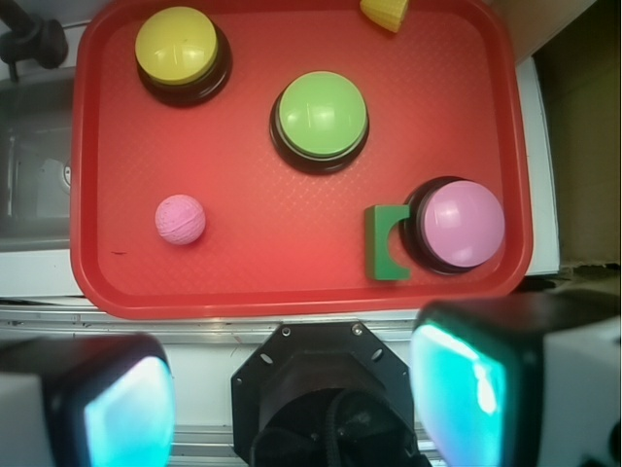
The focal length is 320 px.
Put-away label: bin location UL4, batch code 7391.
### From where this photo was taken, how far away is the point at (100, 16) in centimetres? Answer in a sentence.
It's roughly 29 cm from the lens.

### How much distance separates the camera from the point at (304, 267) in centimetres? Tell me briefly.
Looks like 29 cm.

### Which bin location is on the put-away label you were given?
The bin location is UL4.

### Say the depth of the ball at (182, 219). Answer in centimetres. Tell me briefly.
Close to 26 cm.

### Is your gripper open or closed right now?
My gripper is open.

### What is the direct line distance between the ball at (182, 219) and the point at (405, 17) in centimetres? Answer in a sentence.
It's about 30 cm.

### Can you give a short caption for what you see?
Colourful buttons and toys on a red tray

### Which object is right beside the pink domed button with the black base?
A green block with a curved notch

